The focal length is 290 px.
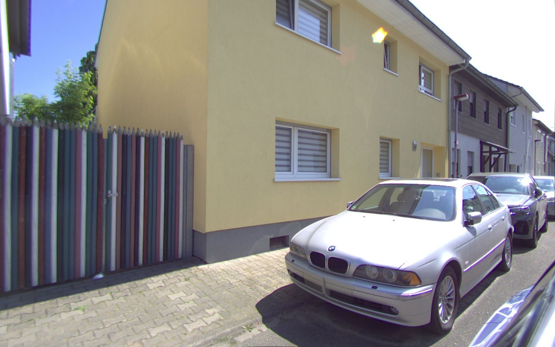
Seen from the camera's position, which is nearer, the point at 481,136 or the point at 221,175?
the point at 221,175

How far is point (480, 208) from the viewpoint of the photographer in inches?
177

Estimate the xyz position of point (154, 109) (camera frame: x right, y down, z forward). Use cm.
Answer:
(-268, -130, 643)

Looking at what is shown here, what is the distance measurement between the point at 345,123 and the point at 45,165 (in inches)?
224

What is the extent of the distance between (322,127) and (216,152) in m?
3.01

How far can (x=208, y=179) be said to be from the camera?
14.9 feet

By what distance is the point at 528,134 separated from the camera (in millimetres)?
22824

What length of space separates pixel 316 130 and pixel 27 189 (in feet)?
17.0

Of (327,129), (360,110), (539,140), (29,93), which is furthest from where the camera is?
(539,140)

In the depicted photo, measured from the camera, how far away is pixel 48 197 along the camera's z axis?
3562 mm

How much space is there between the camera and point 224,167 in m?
4.71

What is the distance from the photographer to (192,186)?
15.8 ft

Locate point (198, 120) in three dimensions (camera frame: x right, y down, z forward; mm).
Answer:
(-1240, -796, 4737)

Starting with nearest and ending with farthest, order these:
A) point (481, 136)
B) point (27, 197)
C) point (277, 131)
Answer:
point (27, 197), point (277, 131), point (481, 136)

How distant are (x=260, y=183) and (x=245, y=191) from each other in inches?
13.6

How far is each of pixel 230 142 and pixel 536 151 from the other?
103ft

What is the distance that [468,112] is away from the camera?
13012 mm

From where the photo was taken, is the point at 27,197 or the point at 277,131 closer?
the point at 27,197

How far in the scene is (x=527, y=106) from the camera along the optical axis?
896 inches

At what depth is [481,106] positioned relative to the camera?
14.4 metres

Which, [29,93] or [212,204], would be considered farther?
[29,93]

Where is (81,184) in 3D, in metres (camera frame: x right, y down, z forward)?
(-2.55, 0.18, 3.81)

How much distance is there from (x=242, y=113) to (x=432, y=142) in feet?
26.5
